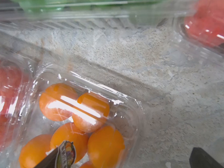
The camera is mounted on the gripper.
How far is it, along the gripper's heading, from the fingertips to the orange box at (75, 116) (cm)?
~2.8 cm
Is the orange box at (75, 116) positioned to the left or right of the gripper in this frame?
left
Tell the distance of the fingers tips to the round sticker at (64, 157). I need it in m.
~0.043 m
